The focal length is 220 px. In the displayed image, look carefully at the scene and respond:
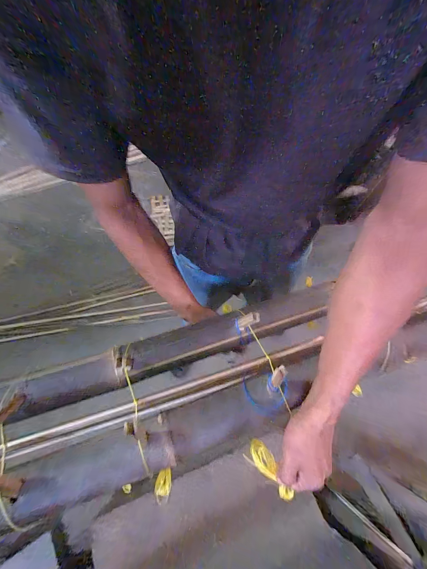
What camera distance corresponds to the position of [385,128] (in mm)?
209

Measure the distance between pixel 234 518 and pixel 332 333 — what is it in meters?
0.903

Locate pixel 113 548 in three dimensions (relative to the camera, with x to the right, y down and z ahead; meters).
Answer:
(-0.325, 0.851, 0.732)

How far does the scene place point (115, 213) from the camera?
33.0cm

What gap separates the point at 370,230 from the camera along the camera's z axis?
233 millimetres

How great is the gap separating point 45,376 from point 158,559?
0.874 metres

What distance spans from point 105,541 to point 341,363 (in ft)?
3.331

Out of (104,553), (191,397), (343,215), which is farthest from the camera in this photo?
(104,553)

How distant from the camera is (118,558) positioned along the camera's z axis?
2.367 feet

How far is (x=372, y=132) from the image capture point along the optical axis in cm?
22.1

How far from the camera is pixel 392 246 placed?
21.6cm

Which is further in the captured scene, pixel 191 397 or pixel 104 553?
pixel 104 553

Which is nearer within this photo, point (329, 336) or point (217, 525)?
point (329, 336)

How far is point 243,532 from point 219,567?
10.8cm

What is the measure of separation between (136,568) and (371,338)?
3.443 feet

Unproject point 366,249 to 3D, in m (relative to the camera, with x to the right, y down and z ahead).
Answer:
(0.161, -0.037, 0.238)

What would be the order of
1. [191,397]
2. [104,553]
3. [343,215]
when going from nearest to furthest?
1. [343,215]
2. [191,397]
3. [104,553]

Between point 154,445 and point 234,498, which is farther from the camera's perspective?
point 234,498

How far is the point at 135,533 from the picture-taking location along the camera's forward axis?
30.05 inches

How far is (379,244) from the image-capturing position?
22.7 centimetres

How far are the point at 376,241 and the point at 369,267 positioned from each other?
2.7cm

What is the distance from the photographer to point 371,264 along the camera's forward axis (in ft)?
0.770

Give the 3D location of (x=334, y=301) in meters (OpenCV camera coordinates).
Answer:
(0.147, 0.020, 0.276)
